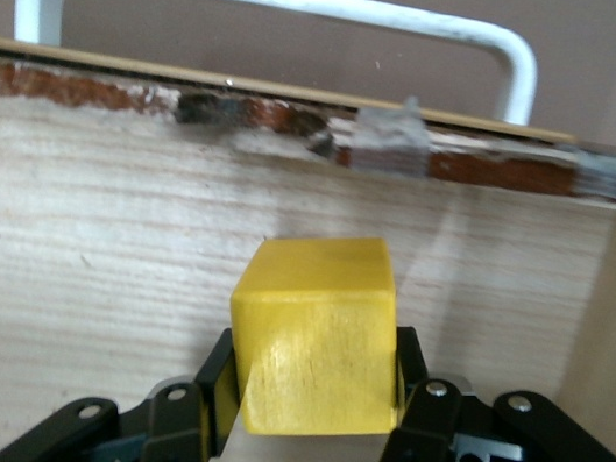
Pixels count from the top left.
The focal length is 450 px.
Test: the yellow block width greater than 0.8 in? True or false?
Answer: true
